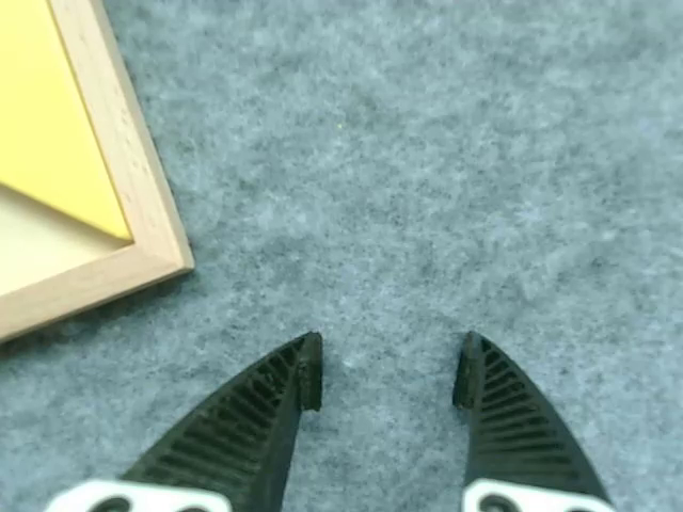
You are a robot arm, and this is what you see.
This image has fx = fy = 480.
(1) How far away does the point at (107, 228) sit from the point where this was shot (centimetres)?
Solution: 11.6 centimetres
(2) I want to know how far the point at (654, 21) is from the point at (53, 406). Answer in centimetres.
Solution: 18.2 centimetres
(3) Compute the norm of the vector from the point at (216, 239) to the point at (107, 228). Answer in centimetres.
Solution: 2.5 centimetres
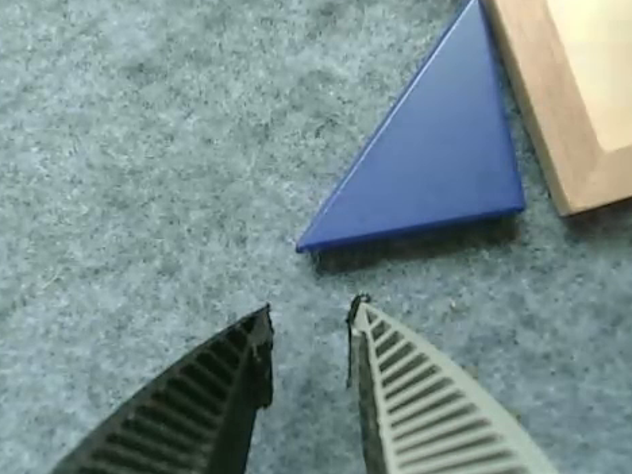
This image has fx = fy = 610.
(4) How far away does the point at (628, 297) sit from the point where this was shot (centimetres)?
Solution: 12.8 centimetres
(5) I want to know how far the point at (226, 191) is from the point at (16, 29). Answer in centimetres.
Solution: 6.8 centimetres
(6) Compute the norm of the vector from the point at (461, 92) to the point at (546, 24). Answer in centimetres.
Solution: 2.2 centimetres
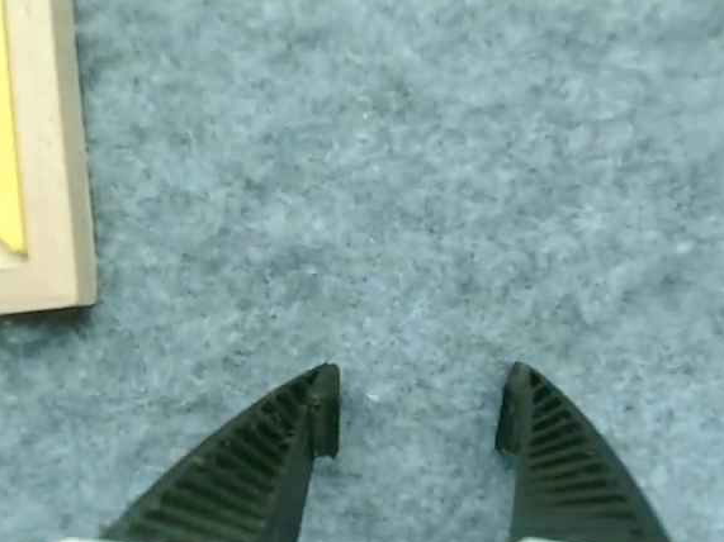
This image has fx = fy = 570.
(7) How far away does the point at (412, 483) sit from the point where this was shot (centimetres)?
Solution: 12.3 centimetres
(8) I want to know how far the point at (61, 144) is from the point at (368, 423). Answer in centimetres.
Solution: 8.5 centimetres
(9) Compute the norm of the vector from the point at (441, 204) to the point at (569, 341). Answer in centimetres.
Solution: 4.0 centimetres
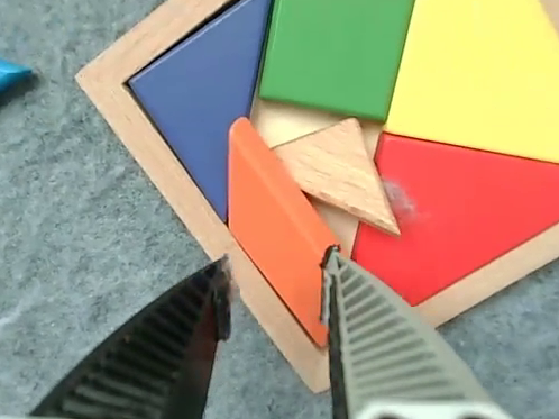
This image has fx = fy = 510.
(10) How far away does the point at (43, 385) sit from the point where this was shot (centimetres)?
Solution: 17.5 centimetres
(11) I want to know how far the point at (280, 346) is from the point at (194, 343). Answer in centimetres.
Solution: 6.3 centimetres
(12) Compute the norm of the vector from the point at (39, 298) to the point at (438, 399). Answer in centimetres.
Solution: 13.3 centimetres
